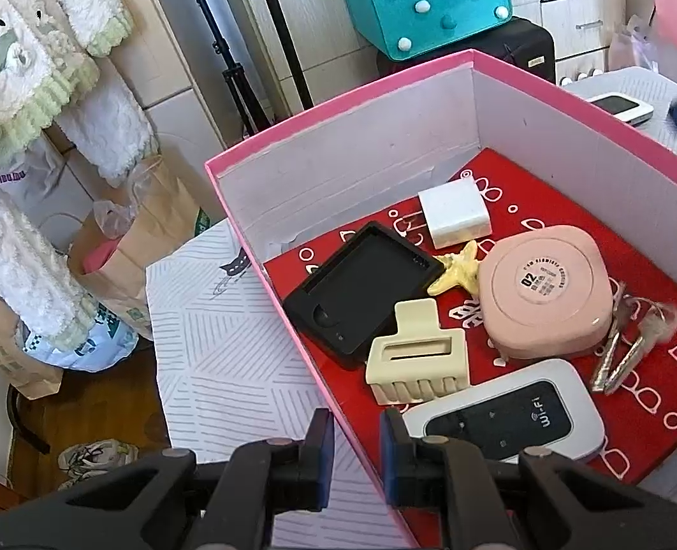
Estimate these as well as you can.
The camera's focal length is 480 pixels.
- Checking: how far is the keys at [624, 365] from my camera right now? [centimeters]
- 21.4 cm
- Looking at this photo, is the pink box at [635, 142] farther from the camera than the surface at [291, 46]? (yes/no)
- no
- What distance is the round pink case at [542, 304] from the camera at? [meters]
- 0.239 m
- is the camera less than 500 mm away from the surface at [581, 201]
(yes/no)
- yes
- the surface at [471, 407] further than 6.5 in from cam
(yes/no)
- yes
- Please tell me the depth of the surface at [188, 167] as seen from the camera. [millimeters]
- 1185 mm
